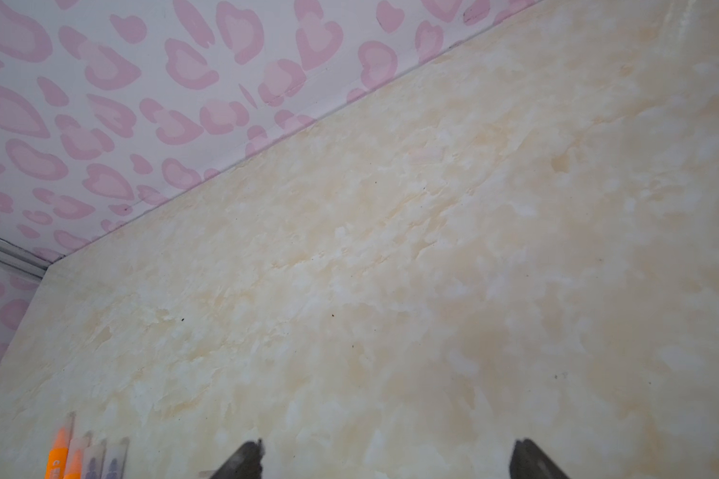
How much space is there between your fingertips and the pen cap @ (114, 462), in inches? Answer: 15.0 inches away.
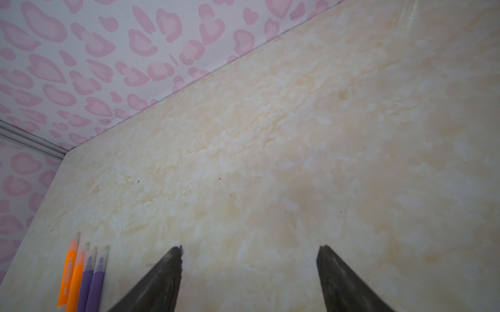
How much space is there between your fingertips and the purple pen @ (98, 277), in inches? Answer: 14.5 inches away.
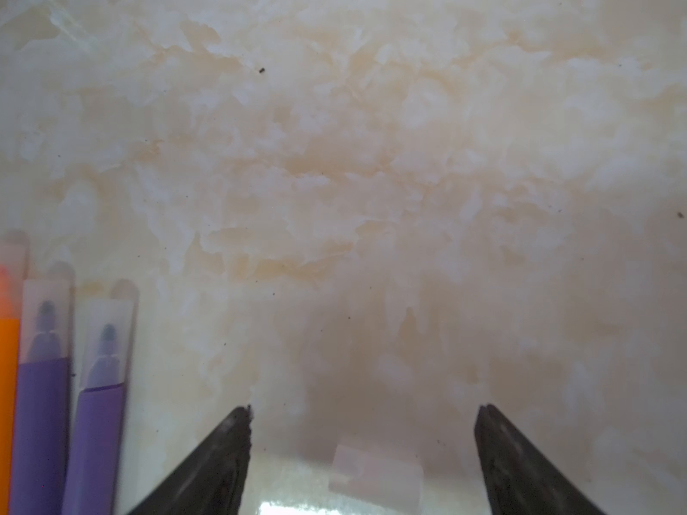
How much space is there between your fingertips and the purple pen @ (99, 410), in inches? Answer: 4.6 inches away.
